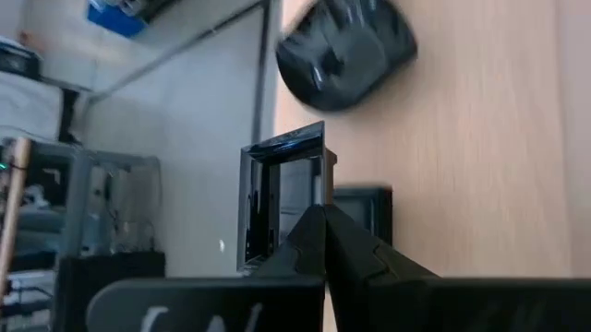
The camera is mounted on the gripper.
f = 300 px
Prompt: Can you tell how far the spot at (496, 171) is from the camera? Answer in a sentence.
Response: I'd say 15.4 cm.

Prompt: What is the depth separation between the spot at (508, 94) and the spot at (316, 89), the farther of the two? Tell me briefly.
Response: Around 4.9 cm deeper.

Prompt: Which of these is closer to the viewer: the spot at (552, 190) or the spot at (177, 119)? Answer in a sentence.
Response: The spot at (552, 190) sits closer.

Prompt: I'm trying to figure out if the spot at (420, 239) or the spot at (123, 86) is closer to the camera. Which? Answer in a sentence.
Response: The spot at (420, 239) is in front.

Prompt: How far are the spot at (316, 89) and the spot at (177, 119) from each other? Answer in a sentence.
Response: I'd say 240.9 cm.

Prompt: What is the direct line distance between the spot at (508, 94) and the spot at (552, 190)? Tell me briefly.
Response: Approximately 5.3 cm.

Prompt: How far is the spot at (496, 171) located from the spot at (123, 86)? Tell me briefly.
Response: Approximately 392.4 cm.

